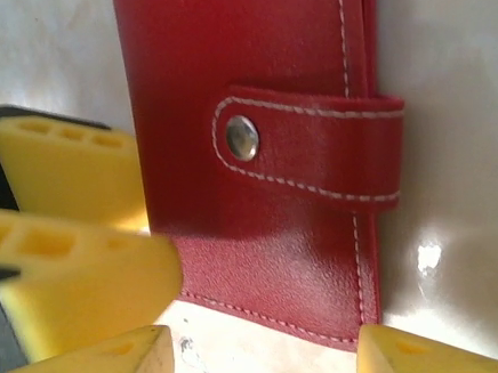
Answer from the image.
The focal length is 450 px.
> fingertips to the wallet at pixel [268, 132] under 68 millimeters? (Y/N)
Y.
